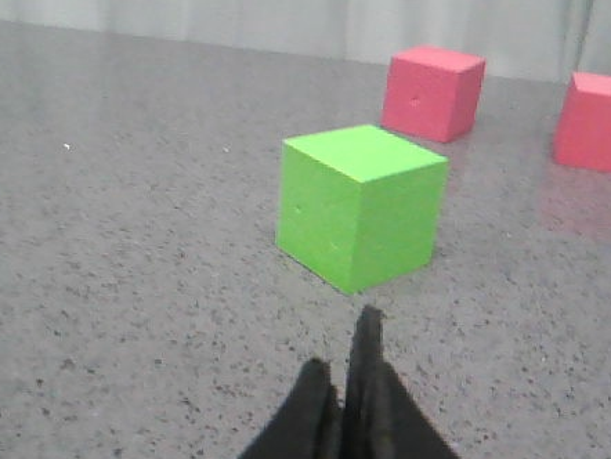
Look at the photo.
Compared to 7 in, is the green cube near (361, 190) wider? No.
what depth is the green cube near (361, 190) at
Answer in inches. Approximately 12 in.
